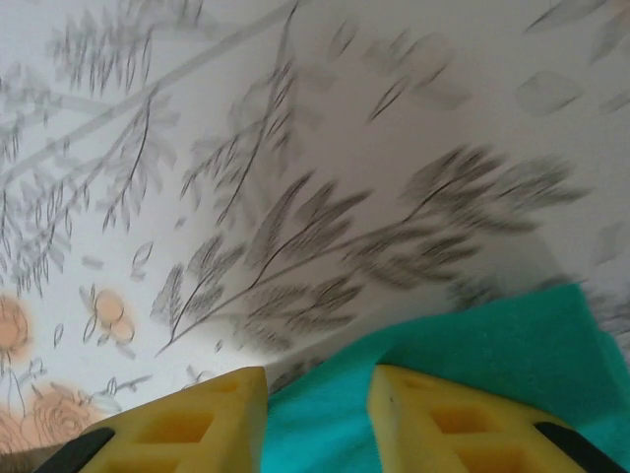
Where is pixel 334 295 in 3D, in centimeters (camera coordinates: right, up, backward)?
(0.4, -1.4, -9.3)

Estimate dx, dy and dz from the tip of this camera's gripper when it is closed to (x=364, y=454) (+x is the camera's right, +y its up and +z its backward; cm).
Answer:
(1.1, -2.0, -0.4)

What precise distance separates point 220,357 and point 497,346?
0.07m

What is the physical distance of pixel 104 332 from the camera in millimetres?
116

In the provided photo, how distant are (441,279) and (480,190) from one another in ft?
0.07

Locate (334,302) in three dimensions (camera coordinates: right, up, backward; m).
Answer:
(0.004, -0.016, -0.093)

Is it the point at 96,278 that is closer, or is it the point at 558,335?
the point at 558,335

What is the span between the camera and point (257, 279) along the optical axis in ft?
0.32

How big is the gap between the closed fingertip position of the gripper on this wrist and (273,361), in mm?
16

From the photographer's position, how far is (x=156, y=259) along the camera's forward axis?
10.5cm

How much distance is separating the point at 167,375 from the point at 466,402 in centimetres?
8.3

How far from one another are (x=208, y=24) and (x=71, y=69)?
42 mm

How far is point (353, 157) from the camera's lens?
85 millimetres

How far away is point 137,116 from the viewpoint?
3.84 inches

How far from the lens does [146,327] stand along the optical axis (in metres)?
0.11

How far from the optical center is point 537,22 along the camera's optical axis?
0.07 m

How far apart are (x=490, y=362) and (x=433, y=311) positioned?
0.02 meters

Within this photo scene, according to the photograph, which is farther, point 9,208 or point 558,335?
point 9,208

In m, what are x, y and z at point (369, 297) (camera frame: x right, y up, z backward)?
(0.012, -0.014, -0.091)

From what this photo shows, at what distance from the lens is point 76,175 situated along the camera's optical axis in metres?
0.11

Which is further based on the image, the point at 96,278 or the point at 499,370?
the point at 96,278

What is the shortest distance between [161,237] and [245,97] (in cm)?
4.4

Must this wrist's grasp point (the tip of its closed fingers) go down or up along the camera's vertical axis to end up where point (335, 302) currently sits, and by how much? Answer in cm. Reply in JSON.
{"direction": "up", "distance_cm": 2.0}

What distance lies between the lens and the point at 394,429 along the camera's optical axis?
7.7 centimetres

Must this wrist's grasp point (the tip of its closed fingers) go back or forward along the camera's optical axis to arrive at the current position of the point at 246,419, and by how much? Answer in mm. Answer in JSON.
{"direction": "back", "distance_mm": 22}
